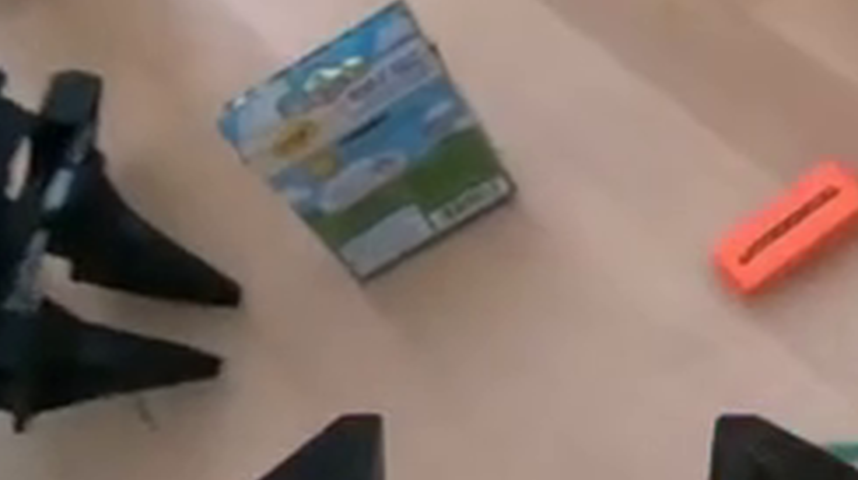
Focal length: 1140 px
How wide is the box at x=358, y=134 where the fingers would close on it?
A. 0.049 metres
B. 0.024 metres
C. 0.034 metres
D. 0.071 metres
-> D
